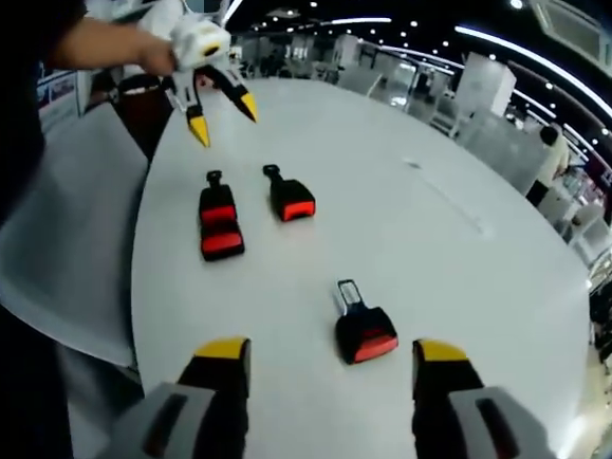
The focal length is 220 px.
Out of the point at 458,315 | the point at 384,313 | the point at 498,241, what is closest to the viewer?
the point at 384,313

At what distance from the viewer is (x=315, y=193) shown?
369 millimetres

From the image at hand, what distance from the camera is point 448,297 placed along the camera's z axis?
244mm

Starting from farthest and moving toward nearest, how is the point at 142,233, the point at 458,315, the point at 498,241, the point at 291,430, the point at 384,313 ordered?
the point at 498,241
the point at 142,233
the point at 458,315
the point at 384,313
the point at 291,430

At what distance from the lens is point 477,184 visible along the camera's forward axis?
54.0 centimetres

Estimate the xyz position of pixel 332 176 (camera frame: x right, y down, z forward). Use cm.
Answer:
(5.0, -10.2, 41.8)

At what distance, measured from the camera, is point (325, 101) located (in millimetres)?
963

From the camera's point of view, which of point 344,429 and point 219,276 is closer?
point 344,429

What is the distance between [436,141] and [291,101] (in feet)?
2.134

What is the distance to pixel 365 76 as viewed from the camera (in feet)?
4.529

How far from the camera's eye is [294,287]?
0.239 m

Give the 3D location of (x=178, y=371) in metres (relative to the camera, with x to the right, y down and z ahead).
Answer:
(-0.124, 0.130, 0.153)

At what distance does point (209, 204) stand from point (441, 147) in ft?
2.797

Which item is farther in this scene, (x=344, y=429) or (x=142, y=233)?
(x=142, y=233)

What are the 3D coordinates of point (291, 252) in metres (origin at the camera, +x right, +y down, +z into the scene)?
(-0.018, 0.028, 0.274)

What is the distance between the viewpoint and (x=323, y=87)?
52.98 inches

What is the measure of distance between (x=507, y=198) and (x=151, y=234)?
3.189 ft

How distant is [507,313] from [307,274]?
1.067 ft

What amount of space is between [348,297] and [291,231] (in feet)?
0.395

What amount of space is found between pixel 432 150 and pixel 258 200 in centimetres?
65.3

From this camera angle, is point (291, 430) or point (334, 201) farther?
point (334, 201)

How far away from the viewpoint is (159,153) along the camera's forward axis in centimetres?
44.5

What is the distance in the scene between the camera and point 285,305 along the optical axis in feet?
0.731
